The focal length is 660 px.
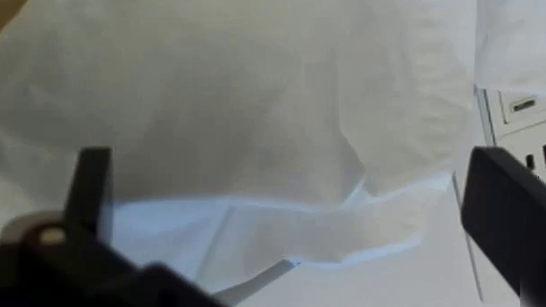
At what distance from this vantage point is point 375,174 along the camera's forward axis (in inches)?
8.16

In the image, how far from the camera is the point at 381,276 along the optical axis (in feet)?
1.124

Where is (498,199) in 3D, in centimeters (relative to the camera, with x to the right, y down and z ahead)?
(4.9, 1.0, 15.7)

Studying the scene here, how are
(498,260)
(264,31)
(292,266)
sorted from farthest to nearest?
(292,266)
(264,31)
(498,260)

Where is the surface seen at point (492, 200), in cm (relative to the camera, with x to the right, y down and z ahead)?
(4.9, 1.0, 16.0)

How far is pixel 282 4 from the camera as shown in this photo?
18.2 cm

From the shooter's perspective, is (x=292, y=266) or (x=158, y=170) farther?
(x=292, y=266)

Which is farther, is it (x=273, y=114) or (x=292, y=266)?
(x=292, y=266)

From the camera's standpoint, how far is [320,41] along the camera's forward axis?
187mm

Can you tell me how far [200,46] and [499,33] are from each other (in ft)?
0.494

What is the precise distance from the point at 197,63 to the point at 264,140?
0.092ft

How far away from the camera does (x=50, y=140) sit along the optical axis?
0.528ft

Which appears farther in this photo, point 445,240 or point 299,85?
point 445,240

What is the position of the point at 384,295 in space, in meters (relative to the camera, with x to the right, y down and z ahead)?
(0.054, 0.071, 0.350)

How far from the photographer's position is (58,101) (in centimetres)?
16.2

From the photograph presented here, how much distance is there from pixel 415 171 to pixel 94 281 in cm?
13.5

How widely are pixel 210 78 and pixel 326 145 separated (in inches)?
1.55

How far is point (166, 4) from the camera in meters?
0.171

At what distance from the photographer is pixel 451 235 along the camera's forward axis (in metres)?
0.338

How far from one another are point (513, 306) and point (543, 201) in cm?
24.3

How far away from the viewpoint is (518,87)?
0.976 feet

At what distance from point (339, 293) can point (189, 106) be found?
194 millimetres

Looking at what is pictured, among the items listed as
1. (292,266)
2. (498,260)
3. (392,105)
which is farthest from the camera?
(292,266)
